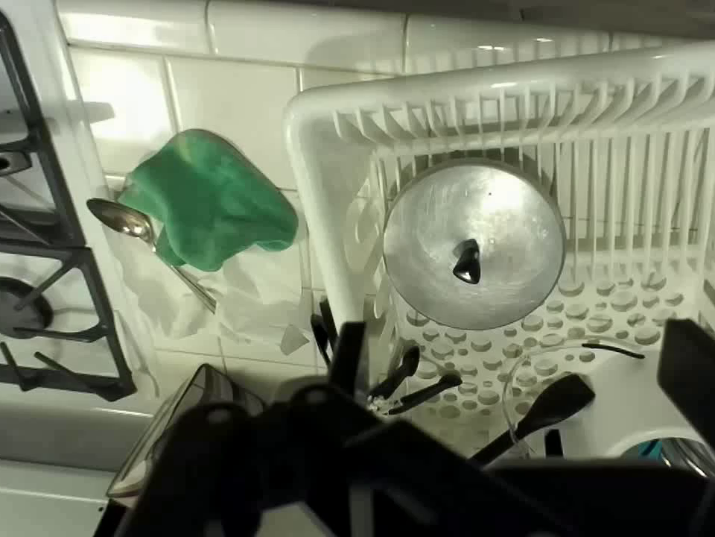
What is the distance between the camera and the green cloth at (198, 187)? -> 50.5 cm.
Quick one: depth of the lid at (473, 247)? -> Estimated at 45.3 cm.
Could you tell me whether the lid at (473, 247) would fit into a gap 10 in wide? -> Yes
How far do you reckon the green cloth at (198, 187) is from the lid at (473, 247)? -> Just about 26.0 cm.
